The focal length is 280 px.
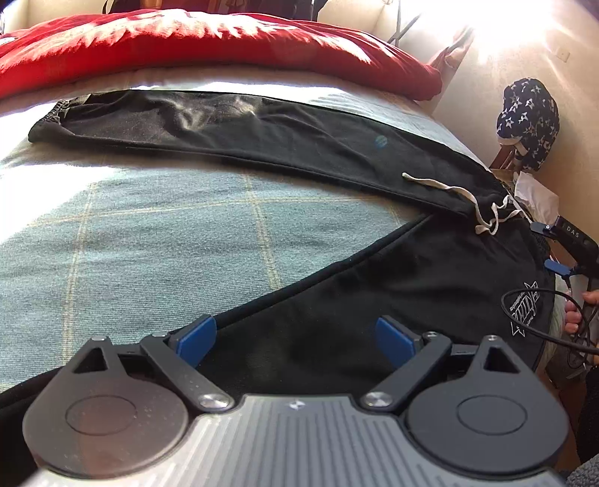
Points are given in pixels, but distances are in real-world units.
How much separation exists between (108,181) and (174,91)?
24.0 centimetres

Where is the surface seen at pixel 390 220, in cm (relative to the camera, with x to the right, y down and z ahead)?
(10.6, -3.7, 30.1)

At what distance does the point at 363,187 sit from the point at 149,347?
11.56 inches

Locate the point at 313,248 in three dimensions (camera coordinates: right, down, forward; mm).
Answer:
(14, -4, 246)

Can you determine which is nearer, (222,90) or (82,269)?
(82,269)

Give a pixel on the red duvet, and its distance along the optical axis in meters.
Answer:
(187, 41), 0.425 meters

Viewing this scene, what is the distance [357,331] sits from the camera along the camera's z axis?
0.20 metres

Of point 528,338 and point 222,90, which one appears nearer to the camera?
point 528,338

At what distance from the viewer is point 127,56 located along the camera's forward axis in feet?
1.25

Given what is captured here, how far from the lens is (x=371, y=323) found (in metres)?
0.21

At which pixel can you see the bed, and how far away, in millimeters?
[131,232], 200 millimeters

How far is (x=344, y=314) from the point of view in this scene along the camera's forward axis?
210 millimetres

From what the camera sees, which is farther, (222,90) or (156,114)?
(222,90)

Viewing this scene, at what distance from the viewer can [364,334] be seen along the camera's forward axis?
7.99 inches

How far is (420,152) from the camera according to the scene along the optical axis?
46.9 centimetres

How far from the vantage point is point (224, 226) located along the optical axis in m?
0.23

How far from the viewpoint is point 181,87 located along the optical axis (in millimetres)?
397

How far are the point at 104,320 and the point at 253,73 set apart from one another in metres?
0.57

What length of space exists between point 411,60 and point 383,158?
2.287 feet
